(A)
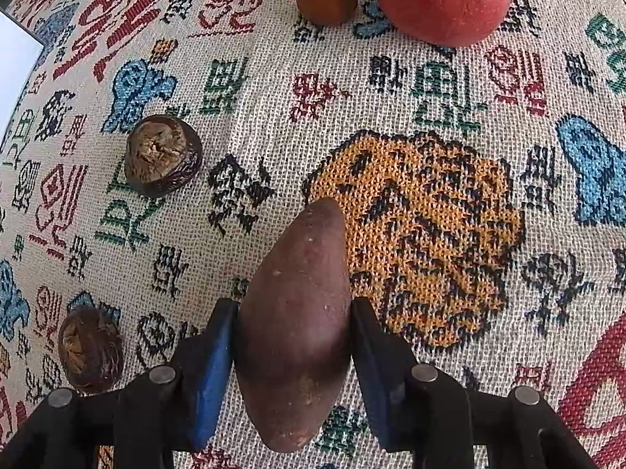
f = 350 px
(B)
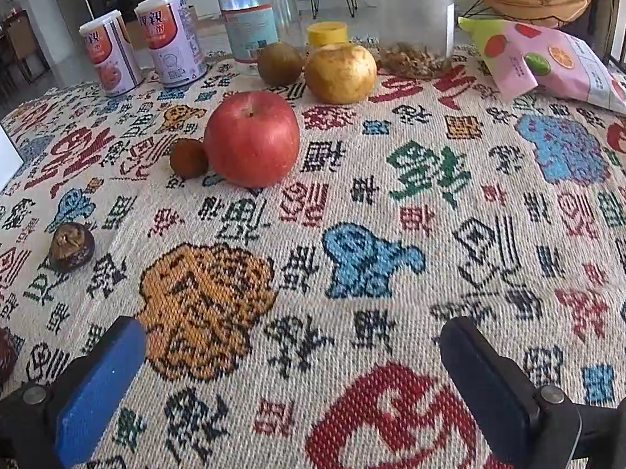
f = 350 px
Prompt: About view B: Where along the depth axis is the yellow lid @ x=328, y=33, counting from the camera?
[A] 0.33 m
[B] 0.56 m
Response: A

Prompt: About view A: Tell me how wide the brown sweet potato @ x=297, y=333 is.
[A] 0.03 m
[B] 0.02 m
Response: A

